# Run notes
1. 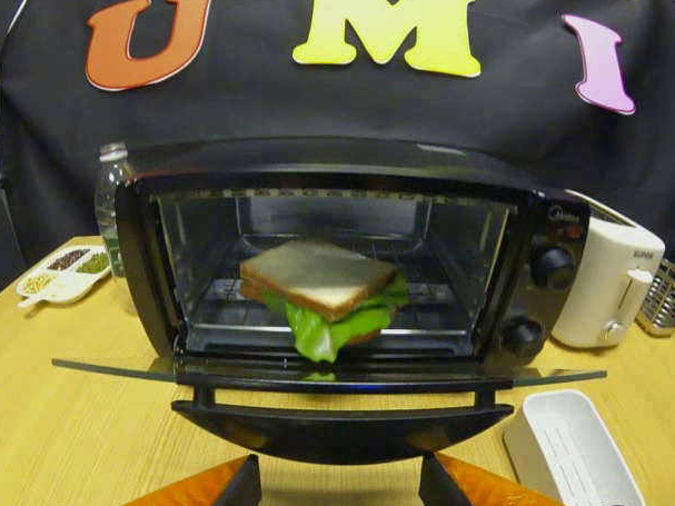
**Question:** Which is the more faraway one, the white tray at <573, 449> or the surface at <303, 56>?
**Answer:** The surface at <303, 56>

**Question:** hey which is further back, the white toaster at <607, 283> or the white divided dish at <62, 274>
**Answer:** The white divided dish

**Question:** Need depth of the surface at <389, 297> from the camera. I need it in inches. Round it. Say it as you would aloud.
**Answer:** Eleven inches

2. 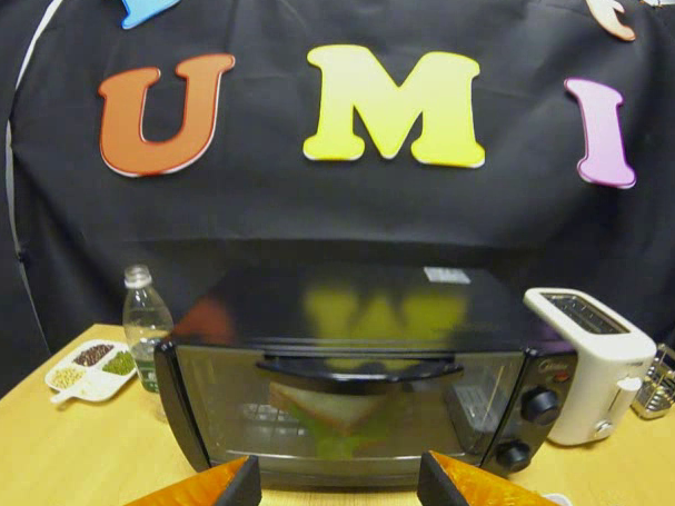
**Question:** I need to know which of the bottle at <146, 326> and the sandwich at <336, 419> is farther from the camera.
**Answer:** The bottle

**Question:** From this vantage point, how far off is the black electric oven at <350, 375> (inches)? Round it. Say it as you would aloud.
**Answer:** Eight inches

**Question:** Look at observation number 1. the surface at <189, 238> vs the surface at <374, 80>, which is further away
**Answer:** The surface at <374, 80>

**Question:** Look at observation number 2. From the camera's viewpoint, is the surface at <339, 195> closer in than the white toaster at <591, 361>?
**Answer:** No

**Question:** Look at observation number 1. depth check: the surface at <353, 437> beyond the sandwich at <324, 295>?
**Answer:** No

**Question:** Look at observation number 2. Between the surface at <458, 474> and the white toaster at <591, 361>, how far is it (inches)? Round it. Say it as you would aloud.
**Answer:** Eleven inches

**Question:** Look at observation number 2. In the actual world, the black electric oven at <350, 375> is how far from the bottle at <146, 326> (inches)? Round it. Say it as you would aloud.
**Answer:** Ten inches

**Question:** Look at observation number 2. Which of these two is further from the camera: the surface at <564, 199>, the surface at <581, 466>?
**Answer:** The surface at <564, 199>

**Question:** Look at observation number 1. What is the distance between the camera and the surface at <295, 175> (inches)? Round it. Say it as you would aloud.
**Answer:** Eight inches

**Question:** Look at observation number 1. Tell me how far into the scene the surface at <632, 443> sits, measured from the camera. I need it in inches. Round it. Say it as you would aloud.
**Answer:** Eight inches

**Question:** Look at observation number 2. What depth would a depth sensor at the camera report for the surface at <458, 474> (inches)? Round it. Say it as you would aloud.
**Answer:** Four inches

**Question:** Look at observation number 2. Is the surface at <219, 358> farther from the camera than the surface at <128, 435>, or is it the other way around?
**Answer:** The surface at <128, 435>

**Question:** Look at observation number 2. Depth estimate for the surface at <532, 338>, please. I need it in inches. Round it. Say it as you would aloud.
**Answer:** Nine inches

